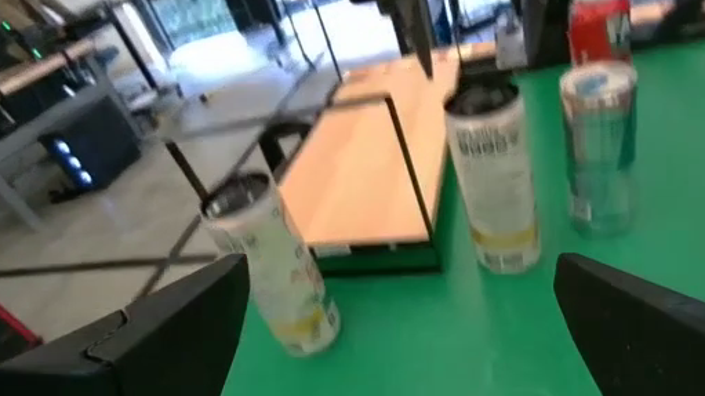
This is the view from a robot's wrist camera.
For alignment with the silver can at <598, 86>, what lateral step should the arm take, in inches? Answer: 6 inches to the right
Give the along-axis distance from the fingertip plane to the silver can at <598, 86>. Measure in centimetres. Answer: approximately 24 centimetres
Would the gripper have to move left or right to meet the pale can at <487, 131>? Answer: right
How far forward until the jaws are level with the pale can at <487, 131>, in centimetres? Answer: approximately 21 centimetres
